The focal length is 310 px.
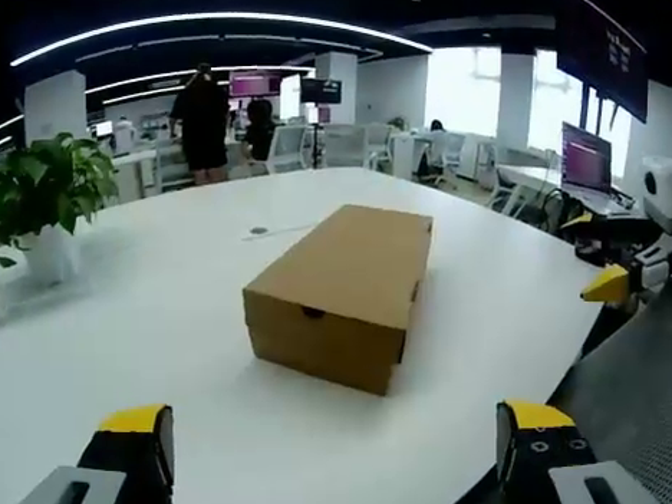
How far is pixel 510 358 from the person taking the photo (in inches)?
12.29

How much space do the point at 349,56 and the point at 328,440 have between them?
7.591 metres

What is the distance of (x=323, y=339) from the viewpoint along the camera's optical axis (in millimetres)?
267

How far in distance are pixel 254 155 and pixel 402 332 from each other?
299.9 centimetres

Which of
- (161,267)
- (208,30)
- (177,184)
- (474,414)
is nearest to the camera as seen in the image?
(474,414)

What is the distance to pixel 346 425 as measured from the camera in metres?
0.242

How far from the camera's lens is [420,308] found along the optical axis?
410 millimetres

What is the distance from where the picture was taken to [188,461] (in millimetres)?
192

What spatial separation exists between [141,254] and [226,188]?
532 millimetres

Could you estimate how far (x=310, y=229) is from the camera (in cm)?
66.8

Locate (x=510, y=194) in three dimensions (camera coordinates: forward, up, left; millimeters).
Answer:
(2197, 499, -1439)

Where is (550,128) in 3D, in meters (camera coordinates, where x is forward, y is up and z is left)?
(3.705, 2.067, -3.431)

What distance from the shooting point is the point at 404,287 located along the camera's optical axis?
0.287m

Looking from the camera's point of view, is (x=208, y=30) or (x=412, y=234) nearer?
(x=412, y=234)

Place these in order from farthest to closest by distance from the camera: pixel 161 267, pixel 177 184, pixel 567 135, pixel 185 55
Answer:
pixel 185 55
pixel 177 184
pixel 567 135
pixel 161 267

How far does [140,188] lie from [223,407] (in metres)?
3.154

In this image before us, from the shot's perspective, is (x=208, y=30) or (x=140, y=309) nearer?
(x=140, y=309)

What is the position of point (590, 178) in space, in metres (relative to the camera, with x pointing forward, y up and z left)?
(0.823, 0.300, -0.958)

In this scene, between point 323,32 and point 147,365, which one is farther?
point 323,32

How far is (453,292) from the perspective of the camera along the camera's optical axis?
0.447 m

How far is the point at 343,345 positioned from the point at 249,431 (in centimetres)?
11.9

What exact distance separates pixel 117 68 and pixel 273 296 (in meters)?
6.679

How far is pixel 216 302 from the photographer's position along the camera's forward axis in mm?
412
